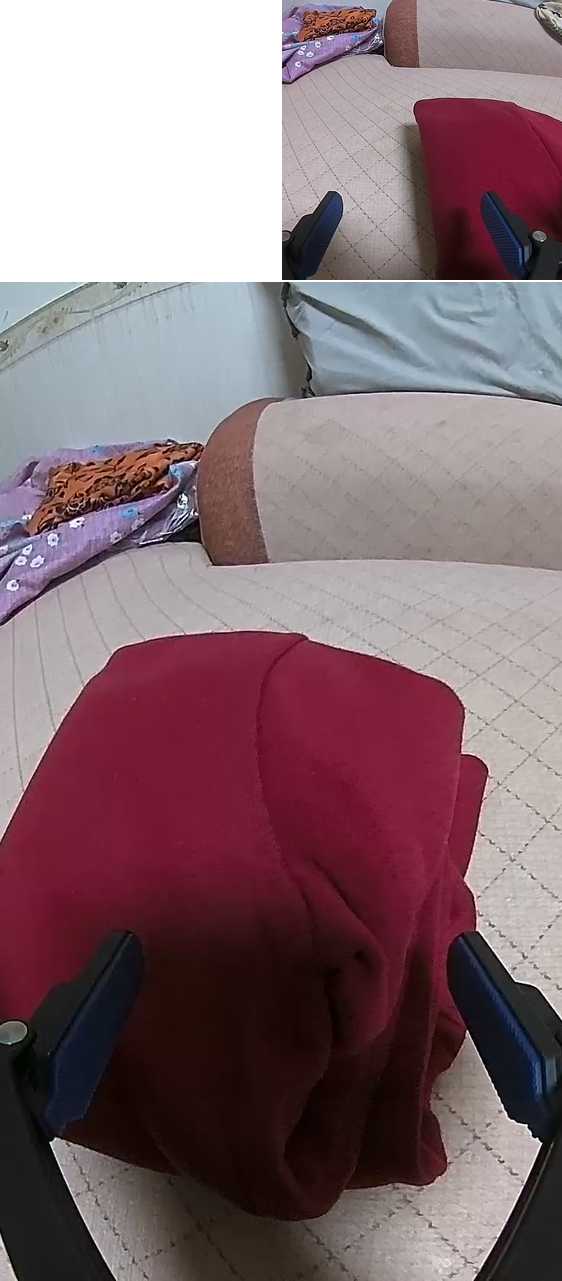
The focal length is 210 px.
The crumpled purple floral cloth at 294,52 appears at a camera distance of 47 centimetres.
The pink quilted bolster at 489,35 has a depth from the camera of 53 centimetres.
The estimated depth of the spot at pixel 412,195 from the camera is 22 centimetres.
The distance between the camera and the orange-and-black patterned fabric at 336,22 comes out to 58 centimetres.
